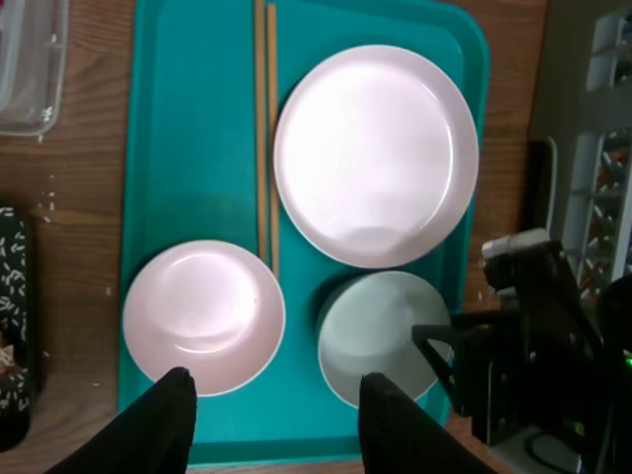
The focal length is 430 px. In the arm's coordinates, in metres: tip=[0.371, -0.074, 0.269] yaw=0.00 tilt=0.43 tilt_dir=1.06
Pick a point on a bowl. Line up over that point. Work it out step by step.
Bowl: pixel (387, 302)
Where the gripper would land: (208, 252)
Error right in the picture ≈ 0.156 m
Error up in the picture ≈ -0.045 m
Picture right, in the arm's axes = (cos(yaw), sin(yaw)) = (cos(0.00), sin(0.00)) = (1.000, 0.000)
Picture up, in the arm's axes = (-sin(yaw), cos(yaw)) = (0.000, 1.000)
Move = error right · picture right + error up · picture up = 0.156 · (1.000, 0.000) + (-0.045) · (0.000, 1.000) = (0.156, -0.045) m
New position = tip + move = (0.371, -0.074) + (0.156, -0.045) = (0.527, -0.119) m
Length of the move = √(0.156² + (-0.045)²) = 0.162 m
Lined up already (within 0.02 m)? 0.162 ≥ 0.02, so no
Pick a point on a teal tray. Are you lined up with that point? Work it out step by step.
Teal tray: pixel (279, 421)
Where the gripper would land: (208, 252)
Error right in the picture ≈ 0.065 m
Error up in the picture ≈ -0.158 m
Picture right, in the arm's axes = (cos(yaw), sin(yaw)) = (cos(0.00), sin(0.00)) = (1.000, 0.000)
Picture up, in the arm's axes = (-sin(yaw), cos(yaw)) = (0.000, 1.000)
Move = error right · picture right + error up · picture up = 0.065 · (1.000, 0.000) + (-0.158) · (0.000, 1.000) = (0.065, -0.158) m
New position = tip + move = (0.371, -0.074) + (0.065, -0.158) = (0.436, -0.232) m
Length of the move = √(0.065² + (-0.158)²) = 0.171 m
Lined up (within 0.02 m)? 0.171 ≥ 0.02, so no
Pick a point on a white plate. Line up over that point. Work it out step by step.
White plate: pixel (378, 153)
Where the gripper would land: (208, 252)
Error right in the picture ≈ 0.149 m
Error up in the picture ≈ 0.086 m
Picture right, in the arm's axes = (cos(yaw), sin(yaw)) = (cos(0.00), sin(0.00)) = (1.000, 0.000)
Picture up, in the arm's axes = (-sin(yaw), cos(yaw)) = (0.000, 1.000)
Move = error right · picture right + error up · picture up = 0.149 · (1.000, 0.000) + 0.086 · (0.000, 1.000) = (0.149, 0.086) m
New position = tip + move = (0.371, -0.074) + (0.149, 0.086) = (0.520, 0.012) m
Length of the move = √(0.149² + 0.086²) = 0.172 m
Lined up already (within 0.02 m)? 0.172 ≥ 0.02, so no
